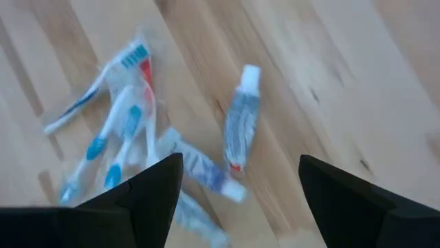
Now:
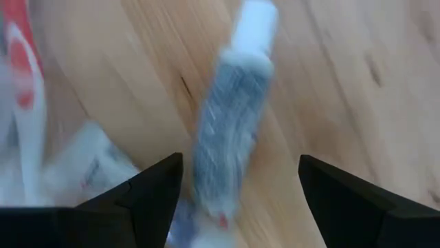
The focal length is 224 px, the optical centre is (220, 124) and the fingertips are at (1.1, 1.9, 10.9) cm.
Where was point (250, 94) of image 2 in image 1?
[250, 106]
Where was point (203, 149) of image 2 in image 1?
[228, 134]
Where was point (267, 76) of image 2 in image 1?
[258, 97]
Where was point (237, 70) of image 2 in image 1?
[243, 96]
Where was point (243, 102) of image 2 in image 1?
[247, 111]
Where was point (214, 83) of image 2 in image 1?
[232, 101]
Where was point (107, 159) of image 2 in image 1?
[180, 142]
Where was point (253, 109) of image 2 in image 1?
[252, 114]
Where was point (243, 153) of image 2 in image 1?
[248, 136]
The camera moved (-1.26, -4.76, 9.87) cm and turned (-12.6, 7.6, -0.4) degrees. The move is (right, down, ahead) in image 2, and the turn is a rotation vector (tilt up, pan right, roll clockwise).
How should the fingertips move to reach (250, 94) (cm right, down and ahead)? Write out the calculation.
Same point in image 1: (250, 106)
Lens distortion: small
With the camera's turn undone = (250, 106) rotated by (12.6, -7.6, 0.4) degrees = (221, 55)
Shift in y = 55 − 94 = -39 px
Pixels from centre = 55 − 124 = -69 px
Depth = (focal length × move down − pixels from centre × move ahead) ÷ shift = (224 × (-4.76) − (-69) × 9.87) ÷ (-39) = (-1066.24 − (-681.03)) ÷ (-39) = -385.21 ÷ (-39) = 9.9 cm
Right of the camera = (x − centre x) × depth ÷ focal length = (250 − 220) × 9.9 ÷ 224 = 1.3 cm
Down from the camera = (y − centre y) × depth ÷ focal length = (94 − 124) × 9.9 ÷ 224 = -1.3 cm
Offset = (right, down, depth) − fingertips = (1.3, -1.3, 9.9) − (1.1, 1.9, 10.9) = (0.2, -3.2, -1.0) cm
Would closing now pinch that exact spot? no
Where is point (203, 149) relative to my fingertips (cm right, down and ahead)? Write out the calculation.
Same point in image 1: (228, 134)
Lens distortion: small
With the camera's turn undone = (228, 134) rotated by (12.6, -7.6, 0.4) degrees = (198, 84)
Shift in y = 84 − 149 = -65 px
Pixels from centre = 84 − 124 = -40 px
Depth = (focal length × move down − pixels from centre × move ahead) ÷ shift = (224 × (-4.76) − (-40) × 9.87) ÷ (-65) = (-1066.24 − (-394.8)) ÷ (-65) = -671.44 ÷ (-65) = 10.3 cm
Right of the camera = (x − centre x) × depth ÷ focal length = (203 − 220) × 10.3 ÷ 224 = -0.8 cm
Down from the camera = (y − centre y) × depth ÷ focal length = (149 − 124) × 10.3 ÷ 224 = 1.1 cm
Offset = (right, down, depth) − fingertips = (-0.8, 1.1, 10.3) − (1.1, 1.9, 10.9) = (-1.9, -0.8, -0.6) cm
Would closing now pinch that exact spot? yes
